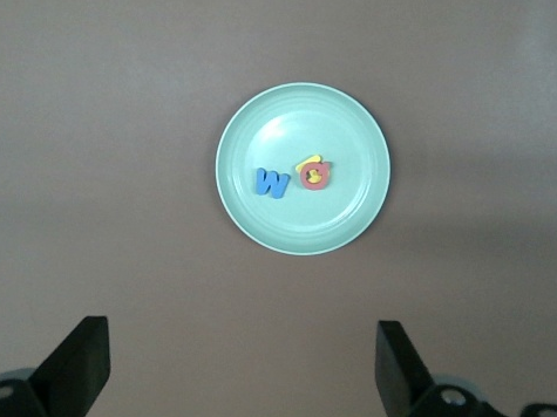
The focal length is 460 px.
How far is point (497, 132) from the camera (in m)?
0.521
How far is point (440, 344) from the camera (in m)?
0.555
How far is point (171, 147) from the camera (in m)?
0.562
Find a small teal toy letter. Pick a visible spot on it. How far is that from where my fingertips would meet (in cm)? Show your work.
Where the fingertips would meet: at (243, 342), depth ≈ 16.4 cm
Small teal toy letter: at (272, 180), depth ≈ 54.3 cm
Ahead = object depth − fingertip depth = 54.3 − 16.4 = 37.9 cm
Right of the fingertips ≈ 1.1 cm
Down from the fingertips ≈ -5.1 cm
Straight-line distance = √(ahead² + right² + down²) = √(37.9² + 1.1² + (-5.1)²) = 38.3 cm
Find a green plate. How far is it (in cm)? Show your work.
Location: (296, 122)
Edges: (216, 169), (389, 169)
Apparent size = 389 − 216 = 173 px
Physical size ≈ 20.0 cm
Distance = focal length × physical size / apparent size = 460 × 20.0 / 173 = 53.2 cm
